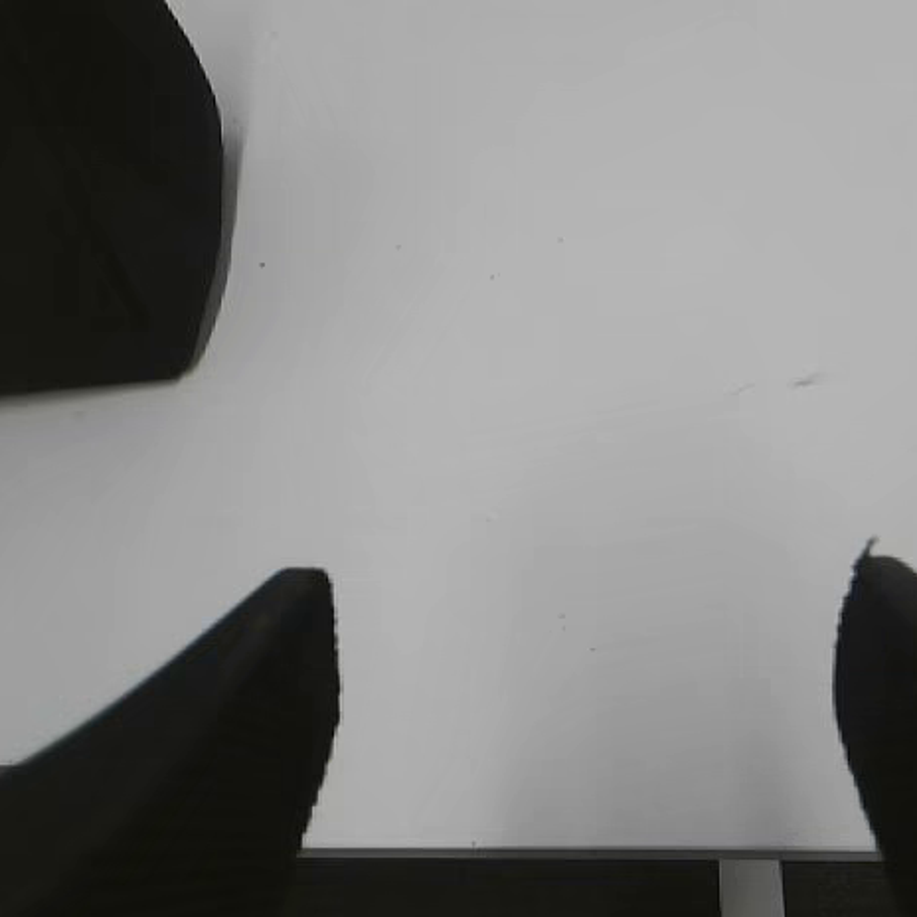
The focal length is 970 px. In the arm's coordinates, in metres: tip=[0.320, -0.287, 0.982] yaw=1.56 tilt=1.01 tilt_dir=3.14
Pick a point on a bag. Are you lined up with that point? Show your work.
Bag: pixel (83, 188)
Going straight down, the gripper lands at: (584, 898)
Gap right in the image ≈ -0.165 m
Gap up in the image ≈ 0.205 m
Image right, in the arm's axes = (cos(yaw), sin(yaw)) = (cos(1.56), sin(1.56)) = (0.011, 1.000)
Image up, in the arm's axes = (-sin(yaw), cos(yaw)) = (-1.000, 0.011)
Move = gap right × image right + gap up × image up = -0.165 × (0.011, 1.000) + 0.205 × (-1.000, 0.011) = (-0.207, -0.163) m
Target = tip + move = (0.320, -0.287) + (-0.207, -0.163) = (0.113, -0.450) m
Length of the move = √((-0.207)² + (-0.163)²) = 0.263 m
Lined up (within 0.02 m)? 0.263 ≥ 0.02, so no
